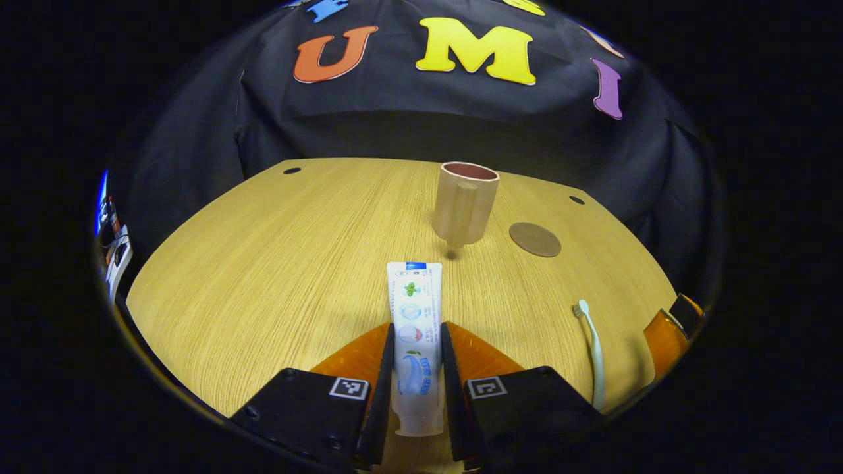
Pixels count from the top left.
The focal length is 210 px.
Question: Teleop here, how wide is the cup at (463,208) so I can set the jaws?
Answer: About 65 mm.

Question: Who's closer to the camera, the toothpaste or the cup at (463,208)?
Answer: The toothpaste.

